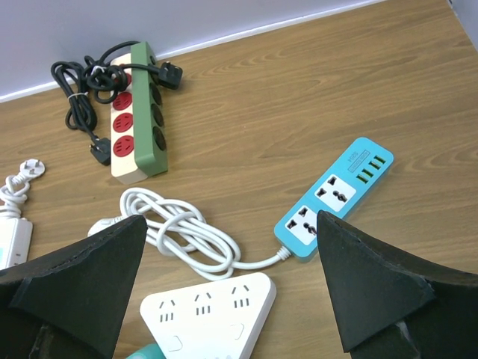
Which half of the picture (right or left) would you mask so that the green-and-cream strip at (134, 112) disappears?
left
With the camera turned upside down around its lens axis, which side of the green-and-cream strip at (134, 112) would the blue power strip at (336, 198) be on, right or left?
left
Measured horizontally, which side edge of the photo is a shorter distance from the blue power strip at (336, 198): right or left?
right
